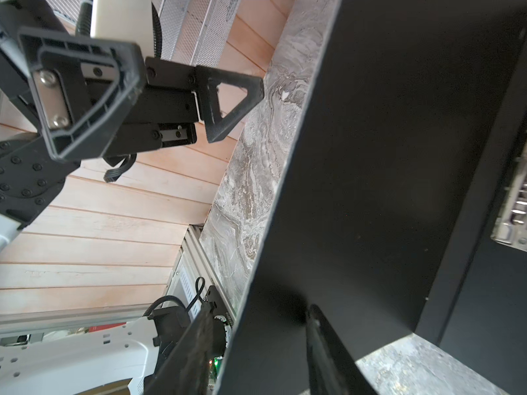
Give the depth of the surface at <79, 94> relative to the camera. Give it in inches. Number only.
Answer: 4.8
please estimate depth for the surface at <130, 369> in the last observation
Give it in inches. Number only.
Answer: 12.2
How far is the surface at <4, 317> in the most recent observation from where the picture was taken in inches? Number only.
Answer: 19.3
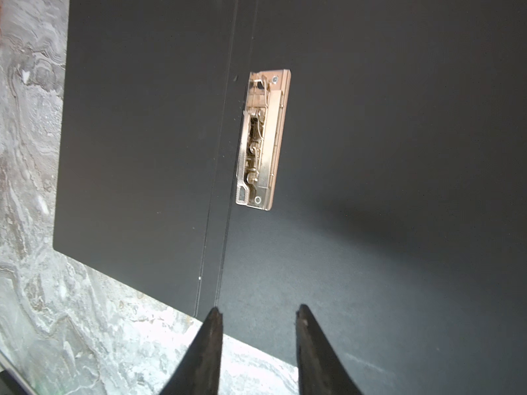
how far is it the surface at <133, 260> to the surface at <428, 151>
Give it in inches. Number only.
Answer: 10.5
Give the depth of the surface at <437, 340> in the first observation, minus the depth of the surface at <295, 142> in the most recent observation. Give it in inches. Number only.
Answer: 2.0
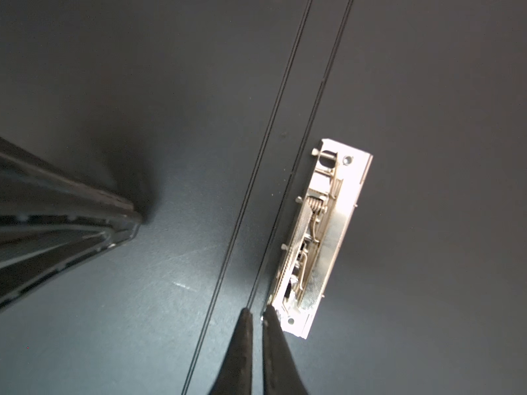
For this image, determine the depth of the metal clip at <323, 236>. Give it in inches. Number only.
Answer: 4.6
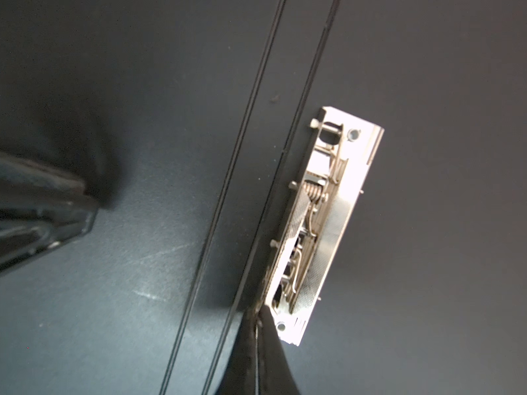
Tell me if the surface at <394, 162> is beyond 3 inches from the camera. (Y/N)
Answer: Y
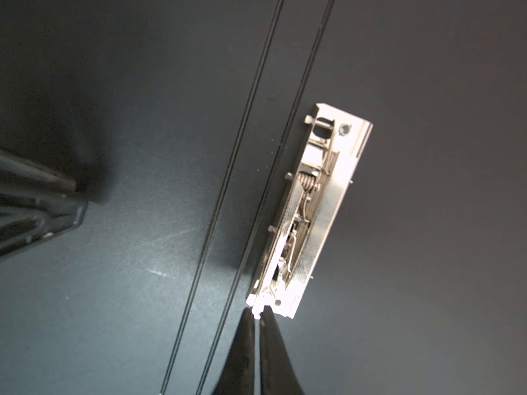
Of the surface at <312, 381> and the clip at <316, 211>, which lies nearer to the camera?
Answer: clip at <316, 211>
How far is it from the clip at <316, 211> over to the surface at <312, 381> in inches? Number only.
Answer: 4.0
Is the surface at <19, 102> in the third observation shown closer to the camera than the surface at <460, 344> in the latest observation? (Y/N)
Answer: Y
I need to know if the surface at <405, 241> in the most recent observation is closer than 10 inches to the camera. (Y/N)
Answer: Y
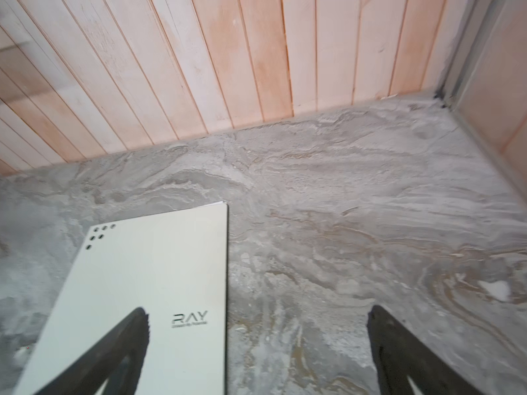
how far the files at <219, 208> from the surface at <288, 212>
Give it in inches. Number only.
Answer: 4.3
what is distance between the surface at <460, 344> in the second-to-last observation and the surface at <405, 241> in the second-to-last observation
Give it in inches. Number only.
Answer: 3.0
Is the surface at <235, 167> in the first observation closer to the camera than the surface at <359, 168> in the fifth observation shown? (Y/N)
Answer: N
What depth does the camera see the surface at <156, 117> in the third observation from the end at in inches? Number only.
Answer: 3.4
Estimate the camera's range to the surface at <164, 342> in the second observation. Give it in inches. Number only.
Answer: 8.5
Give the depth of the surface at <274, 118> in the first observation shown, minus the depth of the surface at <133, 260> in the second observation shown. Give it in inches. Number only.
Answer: 9.0
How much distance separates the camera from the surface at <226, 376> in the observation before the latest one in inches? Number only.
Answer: 2.4
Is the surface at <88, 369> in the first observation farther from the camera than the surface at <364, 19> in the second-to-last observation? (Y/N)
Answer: Y
